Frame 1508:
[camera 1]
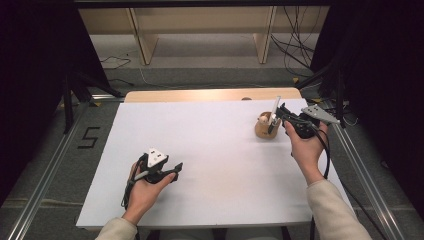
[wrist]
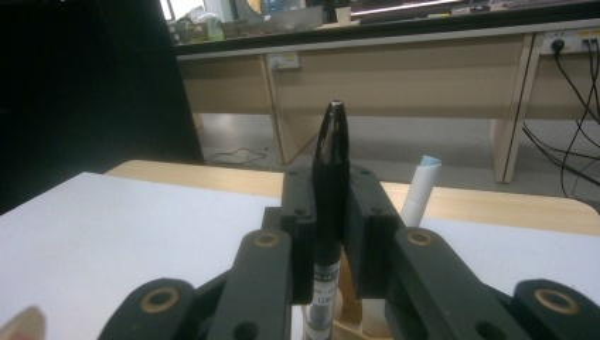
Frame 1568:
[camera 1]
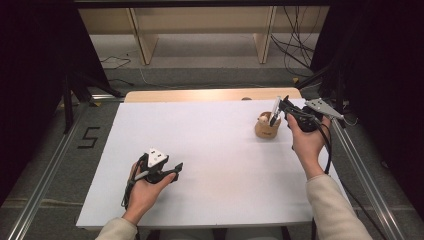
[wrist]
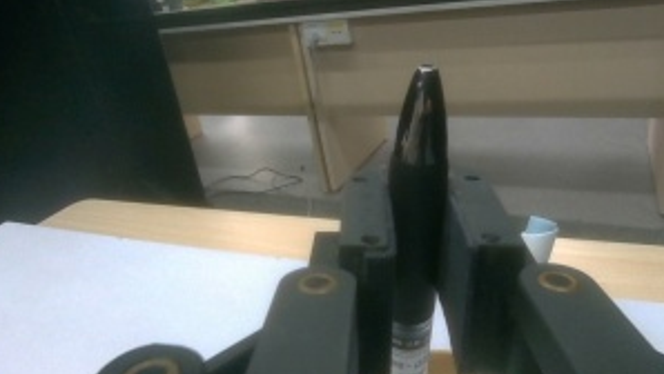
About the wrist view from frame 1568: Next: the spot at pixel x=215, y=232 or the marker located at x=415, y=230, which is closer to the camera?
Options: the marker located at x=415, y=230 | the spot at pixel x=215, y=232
the marker located at x=415, y=230
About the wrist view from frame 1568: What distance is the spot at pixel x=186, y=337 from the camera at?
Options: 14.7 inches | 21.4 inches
14.7 inches
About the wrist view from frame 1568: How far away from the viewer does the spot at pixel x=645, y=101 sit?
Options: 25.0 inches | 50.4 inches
50.4 inches
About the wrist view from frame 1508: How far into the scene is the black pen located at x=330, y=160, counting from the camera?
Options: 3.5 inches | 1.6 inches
3.5 inches
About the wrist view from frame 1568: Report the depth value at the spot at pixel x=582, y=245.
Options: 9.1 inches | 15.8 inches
15.8 inches
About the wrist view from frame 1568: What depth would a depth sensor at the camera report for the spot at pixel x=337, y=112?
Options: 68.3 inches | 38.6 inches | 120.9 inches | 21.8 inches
68.3 inches
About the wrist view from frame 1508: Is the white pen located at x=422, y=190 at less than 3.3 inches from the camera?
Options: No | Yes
No
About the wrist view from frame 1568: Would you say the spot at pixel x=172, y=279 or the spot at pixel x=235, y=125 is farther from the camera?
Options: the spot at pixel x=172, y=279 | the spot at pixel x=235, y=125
the spot at pixel x=235, y=125
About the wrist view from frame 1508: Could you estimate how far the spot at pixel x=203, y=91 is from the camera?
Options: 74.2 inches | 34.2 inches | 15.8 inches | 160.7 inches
74.2 inches
